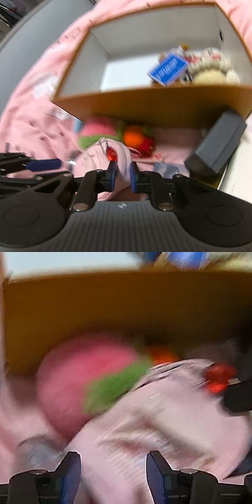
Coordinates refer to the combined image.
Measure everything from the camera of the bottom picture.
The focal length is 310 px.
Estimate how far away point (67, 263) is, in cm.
31.6
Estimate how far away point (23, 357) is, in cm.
22.7
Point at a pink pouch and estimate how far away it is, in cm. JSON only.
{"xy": [156, 423], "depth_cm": 18.5}
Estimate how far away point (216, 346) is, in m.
0.324
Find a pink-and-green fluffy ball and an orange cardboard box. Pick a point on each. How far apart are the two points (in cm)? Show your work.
Pink-and-green fluffy ball: pixel (86, 378), depth ≈ 20.7 cm
Orange cardboard box: pixel (140, 308), depth ≈ 21.6 cm
Difference in the image plane ≈ 6.3 cm
Depth difference = 21.6 − 20.7 = 0.9 cm
Straight-line distance = √(difference in the image plane² + depth difference²) = √(6.3² + 0.9²) = 6.4 cm
